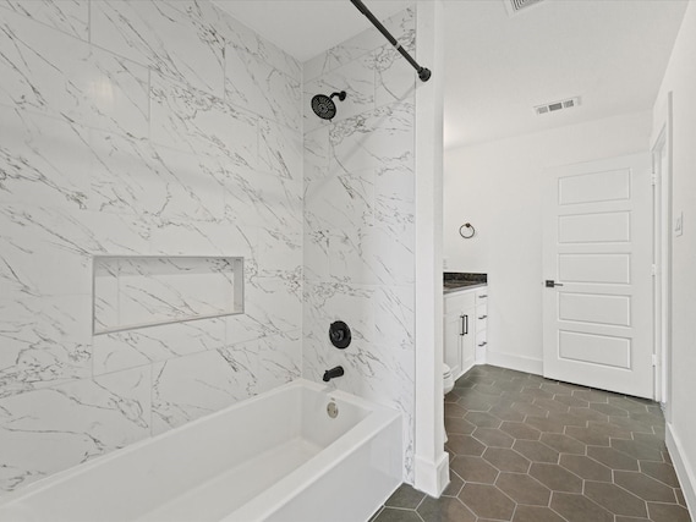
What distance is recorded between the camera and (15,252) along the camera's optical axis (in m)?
1.25

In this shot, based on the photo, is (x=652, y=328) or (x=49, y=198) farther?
(x=652, y=328)

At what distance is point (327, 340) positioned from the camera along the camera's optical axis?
2225 mm

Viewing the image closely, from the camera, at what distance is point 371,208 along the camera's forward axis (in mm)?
2015

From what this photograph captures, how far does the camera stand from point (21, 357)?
1.27 m

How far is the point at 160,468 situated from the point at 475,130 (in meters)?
3.77

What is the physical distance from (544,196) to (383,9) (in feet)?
8.19

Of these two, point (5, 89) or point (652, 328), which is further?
point (652, 328)

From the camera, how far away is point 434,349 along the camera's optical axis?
1.79 metres

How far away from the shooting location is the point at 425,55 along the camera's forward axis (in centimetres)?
180

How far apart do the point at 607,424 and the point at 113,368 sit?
309cm

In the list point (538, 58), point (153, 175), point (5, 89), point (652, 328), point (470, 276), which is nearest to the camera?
point (5, 89)

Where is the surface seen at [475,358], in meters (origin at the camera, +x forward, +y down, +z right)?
(3.82, 1.04, 1.35)

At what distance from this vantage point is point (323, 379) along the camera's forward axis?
2114 millimetres

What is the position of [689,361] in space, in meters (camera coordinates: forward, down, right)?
(1.75, 0.48, 1.64)

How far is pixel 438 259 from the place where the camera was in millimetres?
1827

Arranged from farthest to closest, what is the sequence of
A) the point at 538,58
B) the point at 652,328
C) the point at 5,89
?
the point at 652,328 → the point at 538,58 → the point at 5,89

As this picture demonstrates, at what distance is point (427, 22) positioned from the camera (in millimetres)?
1791

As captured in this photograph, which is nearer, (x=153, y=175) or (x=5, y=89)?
(x=5, y=89)

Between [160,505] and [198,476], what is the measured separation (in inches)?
7.3

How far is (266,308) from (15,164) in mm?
1272

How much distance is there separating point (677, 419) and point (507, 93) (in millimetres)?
2465

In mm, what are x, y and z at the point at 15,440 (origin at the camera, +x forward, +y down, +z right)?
(1249, 634, -1173)
